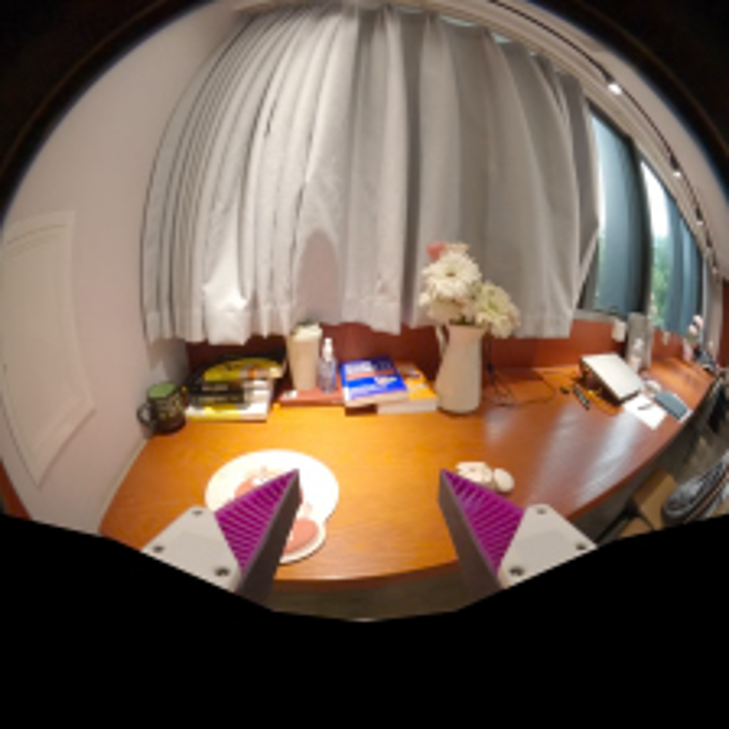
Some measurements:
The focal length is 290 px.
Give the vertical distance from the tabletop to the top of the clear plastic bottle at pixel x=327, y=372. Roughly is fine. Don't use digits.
One hundred forty-six millimetres

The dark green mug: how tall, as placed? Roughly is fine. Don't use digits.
Ninety-eight millimetres

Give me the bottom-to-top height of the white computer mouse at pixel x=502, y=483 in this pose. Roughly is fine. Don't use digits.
Twenty-nine millimetres

